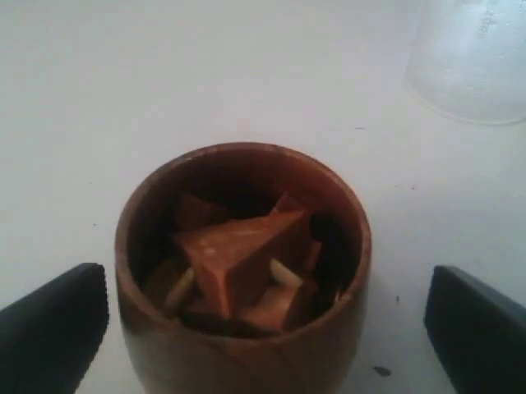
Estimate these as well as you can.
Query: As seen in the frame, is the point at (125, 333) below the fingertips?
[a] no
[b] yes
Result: b
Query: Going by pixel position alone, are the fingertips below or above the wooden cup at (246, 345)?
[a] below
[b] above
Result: b
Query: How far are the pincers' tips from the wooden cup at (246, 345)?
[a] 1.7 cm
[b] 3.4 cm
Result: b
